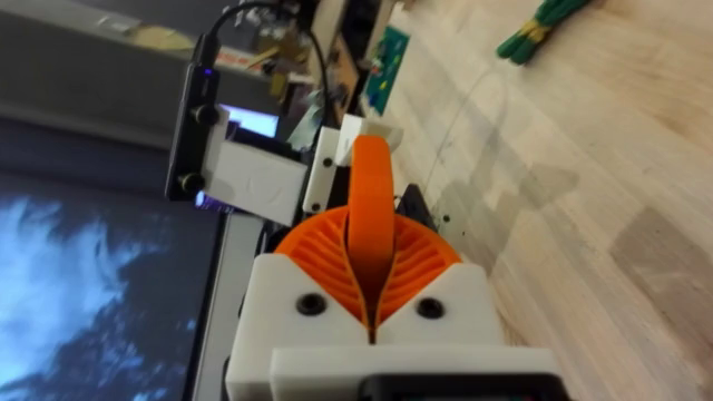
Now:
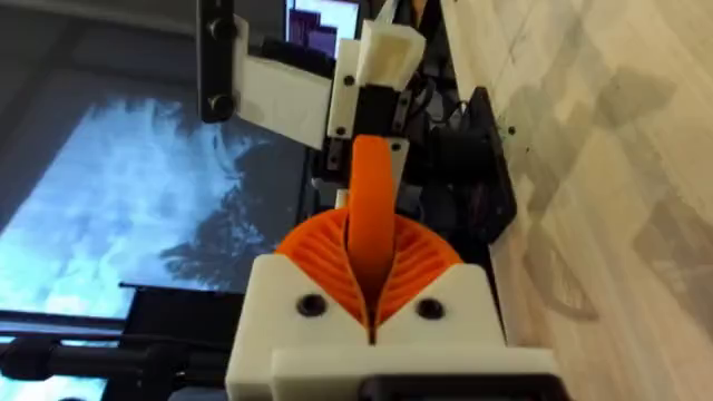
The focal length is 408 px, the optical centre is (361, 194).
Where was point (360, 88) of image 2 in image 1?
[338, 168]
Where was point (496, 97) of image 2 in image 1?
[428, 191]
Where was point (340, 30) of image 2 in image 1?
hidden
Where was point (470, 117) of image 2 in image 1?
[405, 209]
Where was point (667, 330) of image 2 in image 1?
[608, 364]
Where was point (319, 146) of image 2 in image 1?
[288, 222]
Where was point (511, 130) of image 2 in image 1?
[446, 218]
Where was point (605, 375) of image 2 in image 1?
out of view
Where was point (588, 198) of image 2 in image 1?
[523, 267]
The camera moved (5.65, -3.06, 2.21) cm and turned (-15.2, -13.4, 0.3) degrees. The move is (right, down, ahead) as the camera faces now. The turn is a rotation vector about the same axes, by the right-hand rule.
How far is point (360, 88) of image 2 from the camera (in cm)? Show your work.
Same point in image 1: (338, 168)
Lens distortion: small
With the camera's turn undone = (338, 168) rotated by (15.2, 13.4, -0.3) degrees = (436, 53)
Parallax in x = 436 − 360 = 76 px
Pixels from centre = 436 − 361 = 75 px
Depth = (focal length × move right − pixels from centre × move ahead) / parallax = (408 × 5.65 − 75 × 2.21) / 76 = (2305.2 − 165.75) / 76 = 2139.45 / 76 = 28.2 cm
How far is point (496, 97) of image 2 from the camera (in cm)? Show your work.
Same point in image 1: (428, 191)
Lens distortion: small
With the camera's turn undone = (428, 191) rotated by (15.2, 13.4, -0.3) degrees = (537, 74)
Parallax in x = 537 − 496 = 41 px
Pixels from centre = 537 − 361 = 176 px
Depth = (focal length × move right − pixels from centre × move ahead) / parallax = (408 × 5.65 − 176 × 2.21) / 41 = (2305.2 − 388.96) / 41 = 1916.24 / 41 = 46.7 cm
